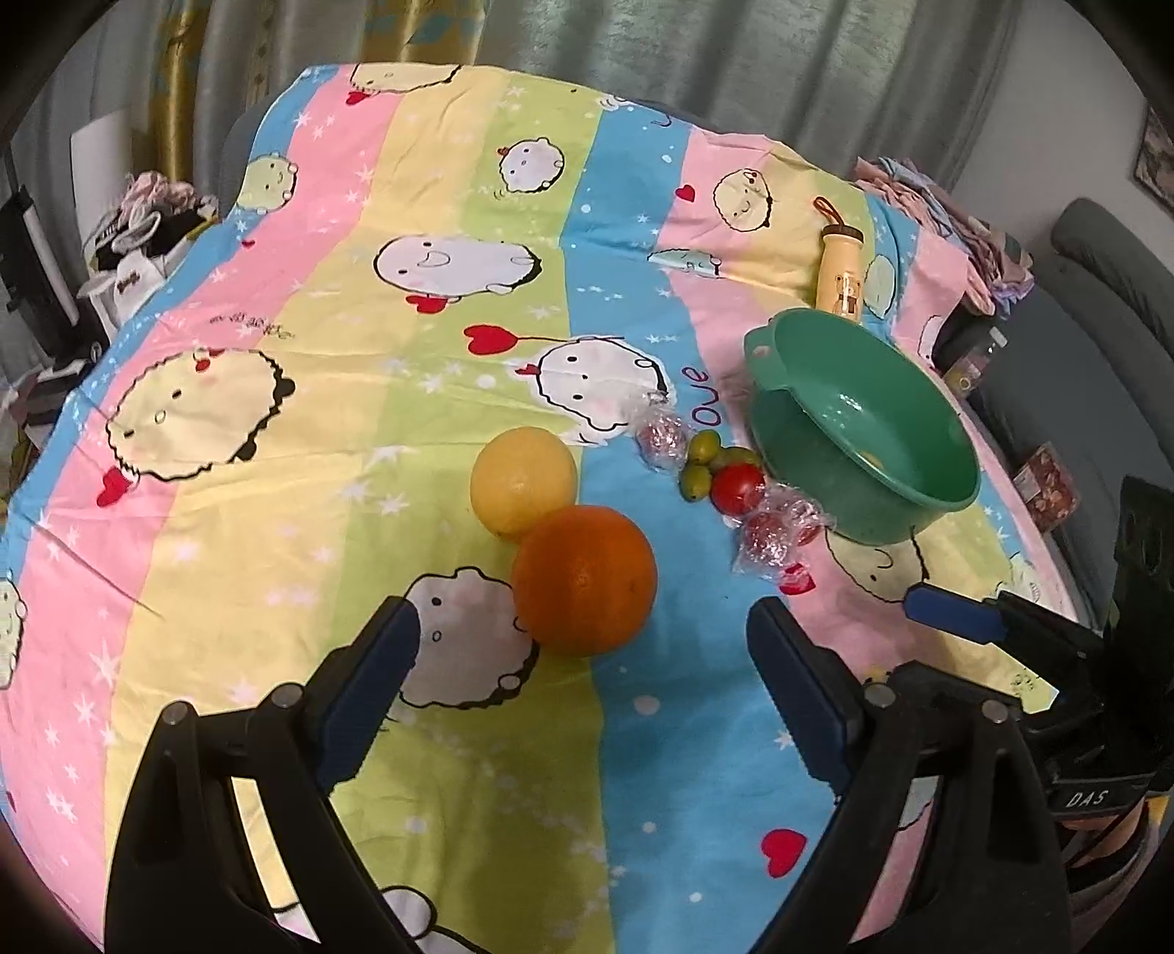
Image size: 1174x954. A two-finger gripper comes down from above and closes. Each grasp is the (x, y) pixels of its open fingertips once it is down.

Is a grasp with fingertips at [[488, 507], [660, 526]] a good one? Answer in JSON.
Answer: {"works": false, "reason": "slips"}

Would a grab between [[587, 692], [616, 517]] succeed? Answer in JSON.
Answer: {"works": true}

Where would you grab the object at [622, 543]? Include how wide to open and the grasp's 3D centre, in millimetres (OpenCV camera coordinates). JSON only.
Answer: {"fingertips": [[495, 549], [666, 629]], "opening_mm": 82, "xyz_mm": [-4, 48, 190]}

